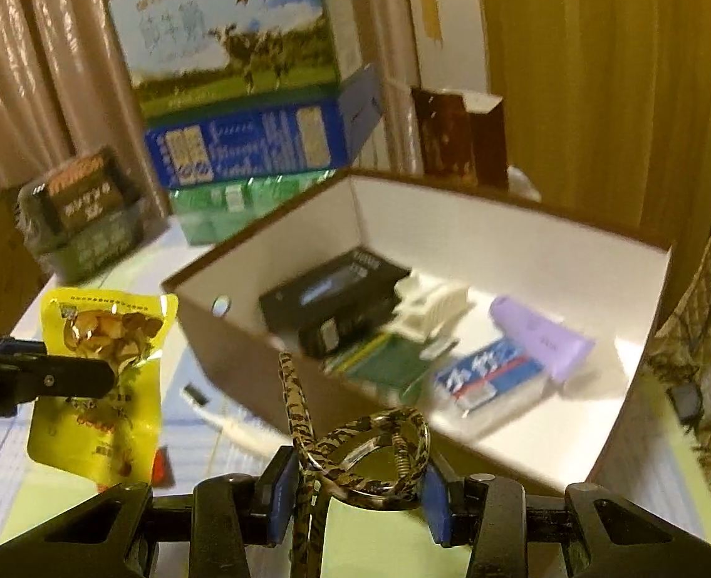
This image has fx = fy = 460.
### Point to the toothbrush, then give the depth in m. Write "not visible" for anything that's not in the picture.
<227, 422>, 0.381 metres

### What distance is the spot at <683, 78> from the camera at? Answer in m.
0.504

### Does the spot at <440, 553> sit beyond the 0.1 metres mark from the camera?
yes

